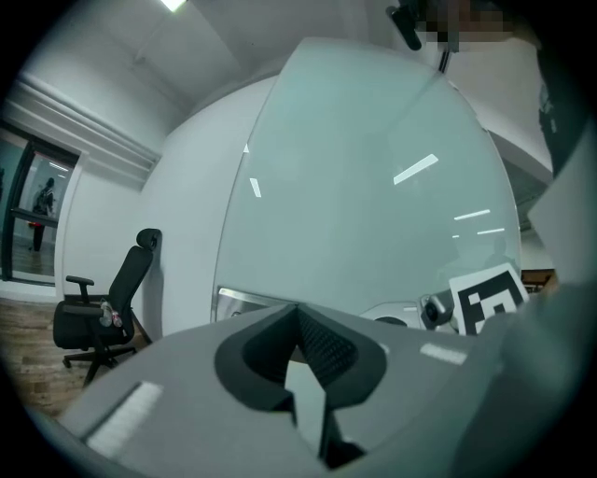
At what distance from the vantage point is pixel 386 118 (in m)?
0.350

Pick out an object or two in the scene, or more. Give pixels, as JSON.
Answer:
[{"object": "door", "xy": [372, 188]}]
